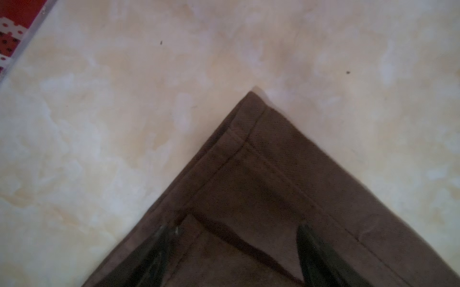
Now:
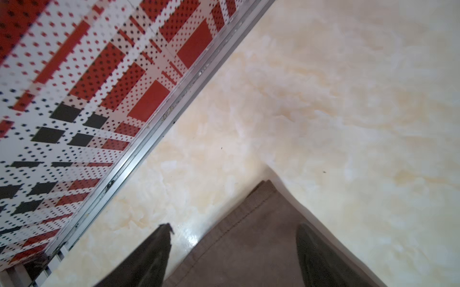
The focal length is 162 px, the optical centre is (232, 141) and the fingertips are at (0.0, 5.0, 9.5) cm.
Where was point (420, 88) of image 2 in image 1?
out of view
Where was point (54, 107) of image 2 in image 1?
out of view
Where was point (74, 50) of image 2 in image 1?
out of view
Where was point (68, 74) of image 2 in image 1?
out of view
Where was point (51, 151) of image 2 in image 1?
out of view
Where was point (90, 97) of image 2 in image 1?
out of view
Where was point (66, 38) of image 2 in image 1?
out of view
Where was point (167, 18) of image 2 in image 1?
out of view
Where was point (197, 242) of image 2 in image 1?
[134, 225]
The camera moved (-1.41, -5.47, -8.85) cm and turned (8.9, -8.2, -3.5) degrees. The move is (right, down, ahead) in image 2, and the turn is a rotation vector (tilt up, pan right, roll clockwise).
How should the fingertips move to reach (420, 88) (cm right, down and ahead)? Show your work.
Match in image 1: out of view, so can't triangulate
Estimated depth ≈ 18.2 cm
Right of the camera ≈ 21.3 cm
Down from the camera ≈ -5.6 cm
Offset = (right, down, depth) − fingertips = (21.3, -5.6, 18.2) − (0.0, 5.0, 9.5) = (21.3, -10.6, 8.7) cm
Would the fingertips close on that exact spot? no
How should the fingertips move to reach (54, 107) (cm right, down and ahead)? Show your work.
Match in image 1: out of view, so can't triangulate
Estimated depth ≈ 17.0 cm
Right of the camera ≈ -18.8 cm
Down from the camera ≈ -3.4 cm
Offset = (right, down, depth) − fingertips = (-18.8, -3.4, 17.0) − (0.0, 5.0, 9.5) = (-18.8, -8.4, 7.5) cm
Would the fingertips close on that exact spot? no
